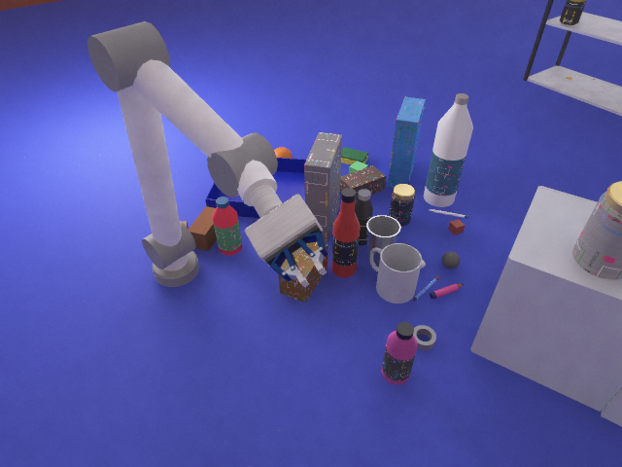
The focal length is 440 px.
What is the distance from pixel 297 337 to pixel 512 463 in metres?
0.45

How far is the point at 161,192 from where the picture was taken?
0.85m

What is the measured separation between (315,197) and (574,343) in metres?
0.60

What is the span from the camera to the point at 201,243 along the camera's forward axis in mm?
1111

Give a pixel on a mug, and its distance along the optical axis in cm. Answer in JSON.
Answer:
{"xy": [394, 280], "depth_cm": 94.4}

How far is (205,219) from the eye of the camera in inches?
44.46

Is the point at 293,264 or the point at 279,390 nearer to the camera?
the point at 293,264

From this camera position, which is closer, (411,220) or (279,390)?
(279,390)

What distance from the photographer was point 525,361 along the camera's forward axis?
83.0cm

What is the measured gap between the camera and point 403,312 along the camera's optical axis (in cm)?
97.1

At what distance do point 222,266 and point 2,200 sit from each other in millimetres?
739

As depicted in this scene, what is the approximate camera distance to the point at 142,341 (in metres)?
0.92

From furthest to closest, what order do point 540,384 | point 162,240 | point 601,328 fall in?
point 162,240 → point 540,384 → point 601,328

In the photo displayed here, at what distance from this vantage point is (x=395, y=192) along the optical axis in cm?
112.9

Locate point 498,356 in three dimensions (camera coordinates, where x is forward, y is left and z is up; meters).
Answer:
(0.862, -0.368, -0.242)

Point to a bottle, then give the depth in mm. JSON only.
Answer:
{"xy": [226, 228], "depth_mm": 1051}

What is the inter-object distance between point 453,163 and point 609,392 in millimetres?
618

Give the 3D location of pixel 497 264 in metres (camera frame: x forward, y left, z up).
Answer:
(1.079, -0.458, -0.075)

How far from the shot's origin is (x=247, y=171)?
0.70 m

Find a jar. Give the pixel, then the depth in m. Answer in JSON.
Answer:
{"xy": [402, 203], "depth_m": 1.129}
